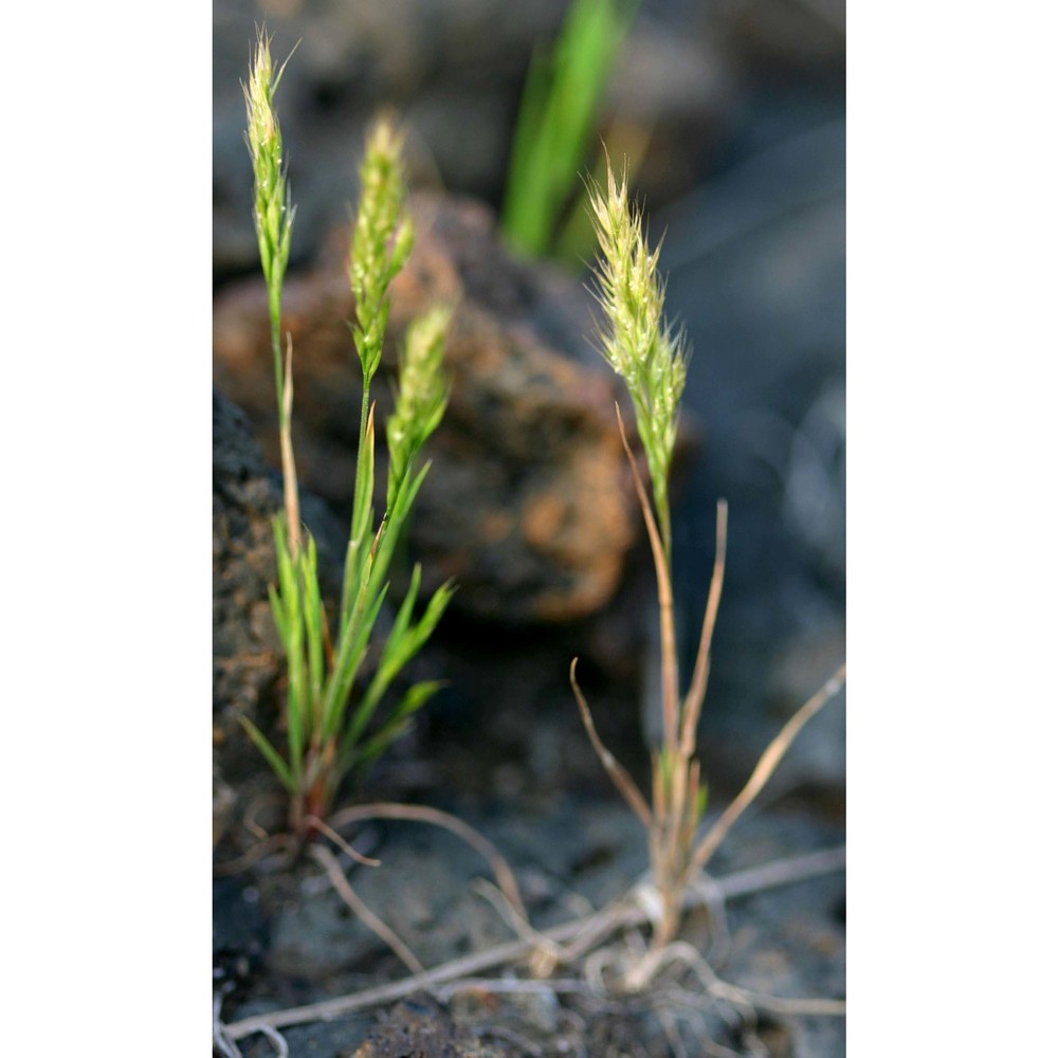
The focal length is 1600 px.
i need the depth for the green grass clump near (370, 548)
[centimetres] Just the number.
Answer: 16.9
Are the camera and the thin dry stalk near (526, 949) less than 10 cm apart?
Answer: no
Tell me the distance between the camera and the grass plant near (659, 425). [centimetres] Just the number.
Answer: 17.2
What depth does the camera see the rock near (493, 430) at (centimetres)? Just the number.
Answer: 22.1
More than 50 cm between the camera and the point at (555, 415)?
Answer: no
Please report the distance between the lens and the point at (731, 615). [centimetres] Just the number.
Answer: 25.1
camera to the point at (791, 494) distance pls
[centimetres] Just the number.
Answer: 26.6
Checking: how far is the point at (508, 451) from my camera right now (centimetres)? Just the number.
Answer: 22.3
